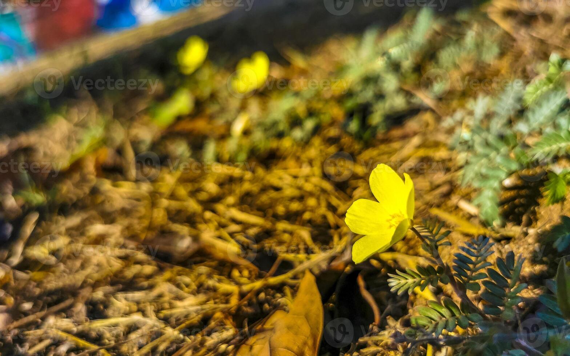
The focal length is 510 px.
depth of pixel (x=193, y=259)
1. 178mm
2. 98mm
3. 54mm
1. 178mm
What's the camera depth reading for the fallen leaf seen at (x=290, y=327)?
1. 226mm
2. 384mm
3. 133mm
3. 133mm
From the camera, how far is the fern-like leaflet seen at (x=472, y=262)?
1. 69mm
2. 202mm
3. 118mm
3. 118mm
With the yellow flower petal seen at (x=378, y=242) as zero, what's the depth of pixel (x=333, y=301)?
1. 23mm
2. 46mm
1. 23mm
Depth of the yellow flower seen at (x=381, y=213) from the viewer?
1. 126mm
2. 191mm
1. 126mm
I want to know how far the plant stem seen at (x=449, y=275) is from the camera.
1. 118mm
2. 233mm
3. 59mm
1. 118mm
